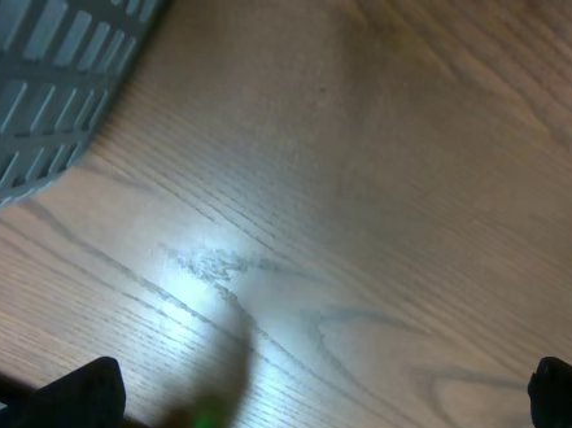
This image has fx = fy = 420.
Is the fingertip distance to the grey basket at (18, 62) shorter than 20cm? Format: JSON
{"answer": true}

